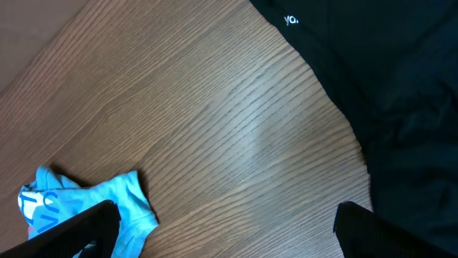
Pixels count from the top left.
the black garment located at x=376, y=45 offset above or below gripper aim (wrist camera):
Up 48 mm
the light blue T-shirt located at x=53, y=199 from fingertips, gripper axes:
Left 291 mm / down 197 mm / forward 225 mm
